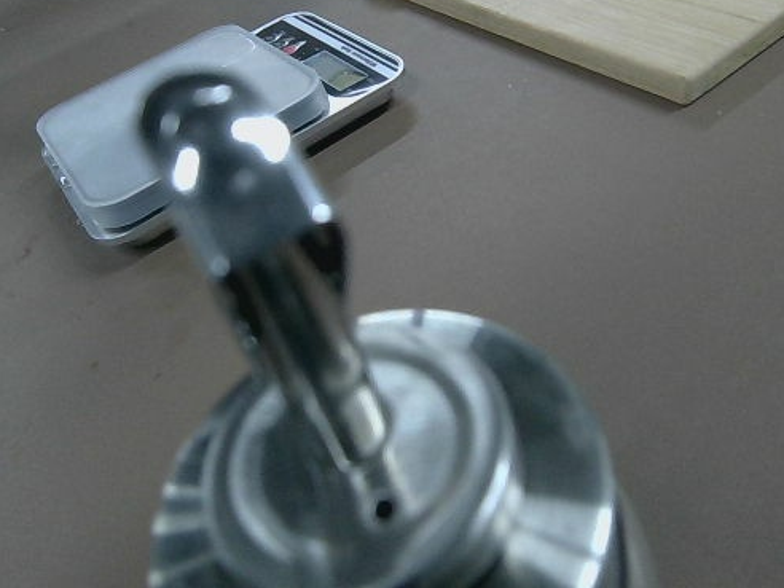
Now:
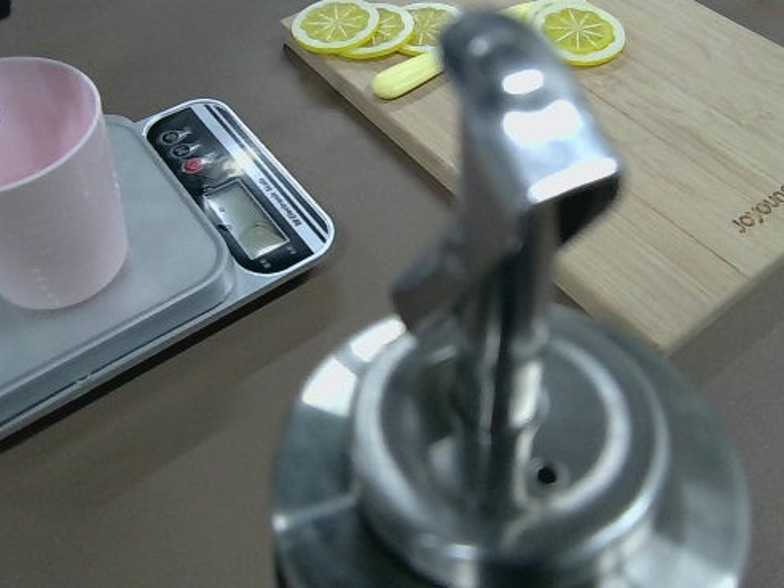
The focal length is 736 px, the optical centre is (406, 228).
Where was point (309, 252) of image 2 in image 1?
[385, 78]
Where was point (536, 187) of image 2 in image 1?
moved
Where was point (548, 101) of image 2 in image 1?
moved
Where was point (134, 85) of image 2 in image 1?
hidden
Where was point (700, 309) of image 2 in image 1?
[721, 50]
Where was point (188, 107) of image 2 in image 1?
[282, 20]
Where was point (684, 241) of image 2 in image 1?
[704, 13]
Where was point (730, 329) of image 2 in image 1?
[757, 70]
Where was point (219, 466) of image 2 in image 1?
hidden
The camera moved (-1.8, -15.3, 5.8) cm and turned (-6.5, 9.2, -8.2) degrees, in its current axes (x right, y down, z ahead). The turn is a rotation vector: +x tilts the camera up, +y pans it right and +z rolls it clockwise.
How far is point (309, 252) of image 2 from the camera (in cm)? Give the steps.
In image 1: (385, 78)
Lens distortion: small
Without the rotation = (385, 78) rotated by (6.5, -9.2, 8.2) degrees = (292, -25)
Parallax in y = -25 − 252 = -277 px
Pixels from centre = -25 − 228 = -253 px
Depth = (focal length × move down − pixels from centre × move ahead) / parallax = (736 × (-15.3) − (-253) × 5.8) / (-277) = (-11260.8 − (-1467.4)) / (-277) = -9793.4 / (-277) = 35.4 cm
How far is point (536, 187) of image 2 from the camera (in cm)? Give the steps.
In image 1: it moved, so can't triangulate
Estimated depth ≈ 8.5 cm
